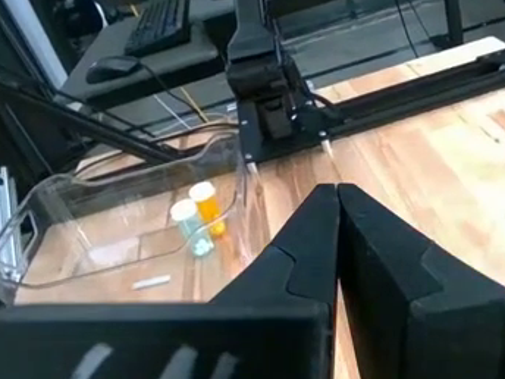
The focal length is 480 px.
Estimate the sideways and vertical offset of the small bottle at <184, 210> from the gripper's line of sight. In m, please.
Answer:
0.133 left and 0.219 down
How far ahead of the fingertips, in the direction they point, is the small bottle at <184, 210>, in m?
Answer:
0.354
